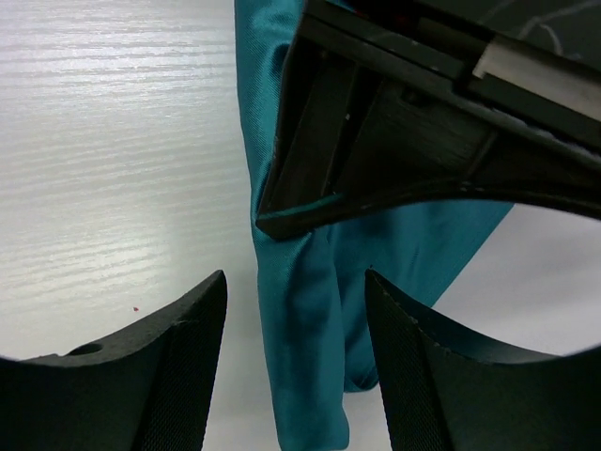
Horizontal alignment with the cloth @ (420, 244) requires moving which way, left or right?
1. right
2. left
Answer: 1.
Along the tool's pointing axis, how far past the tip is the cloth?
1. 3.8 centimeters
2. 1.7 centimeters
3. 5.7 centimeters
4. 2.5 centimeters
Answer: 1.
